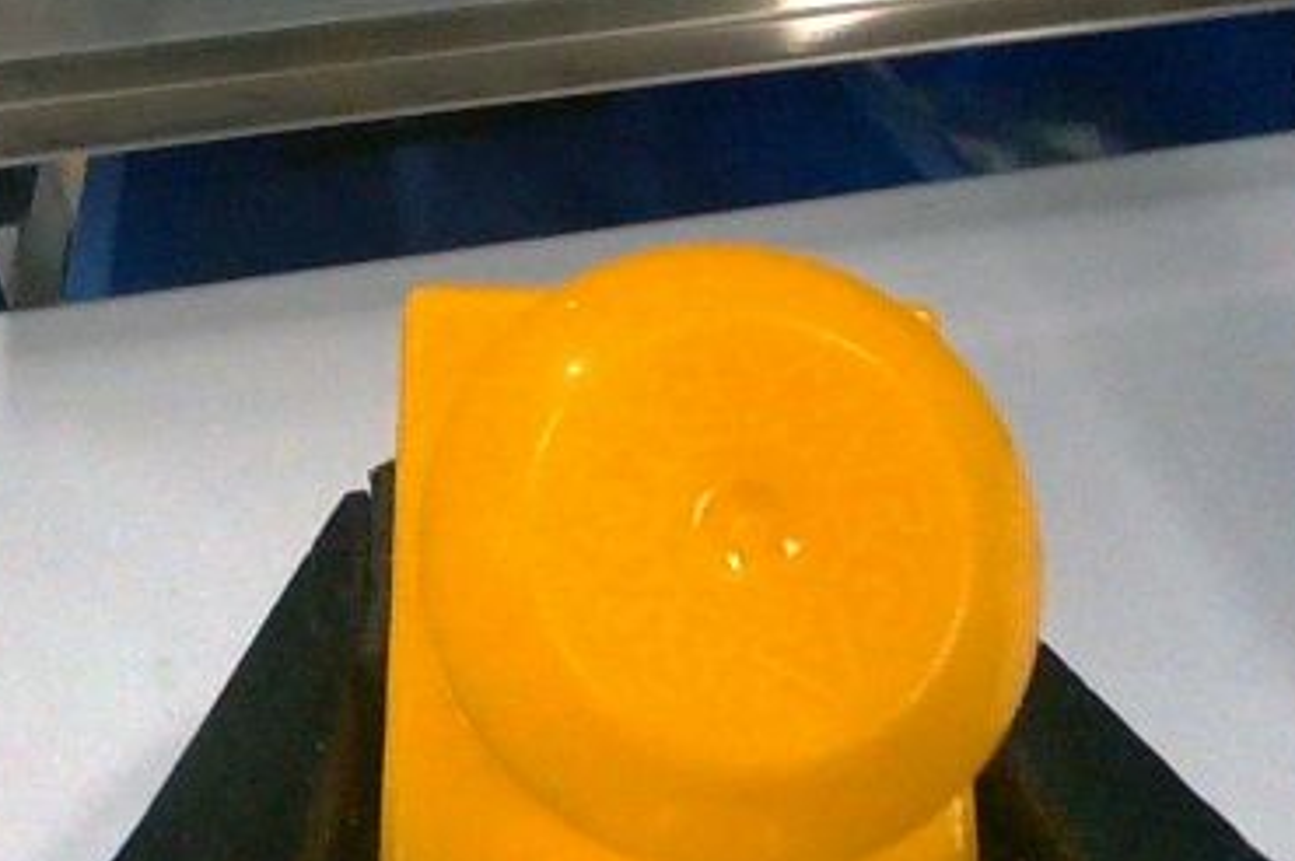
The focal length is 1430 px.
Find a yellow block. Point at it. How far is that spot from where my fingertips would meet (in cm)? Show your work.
Where the fingertips would meet: at (606, 559), depth ≈ 10.0 cm
Yellow block: at (719, 610), depth ≈ 6.3 cm
Forward = object depth - fingertip depth = 6.3 - 10.0 = -3.7 cm
Right of the fingertips ≈ 0.2 cm
Down from the fingertips ≈ -0.6 cm
Distance = sqrt(forward^2 + right^2 + down^2) = sqrt((-3.7)^2 + 0.2^2 + (-0.6)^2) = 3.8 cm
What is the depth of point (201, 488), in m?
0.398
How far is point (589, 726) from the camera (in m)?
0.062
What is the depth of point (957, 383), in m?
0.069
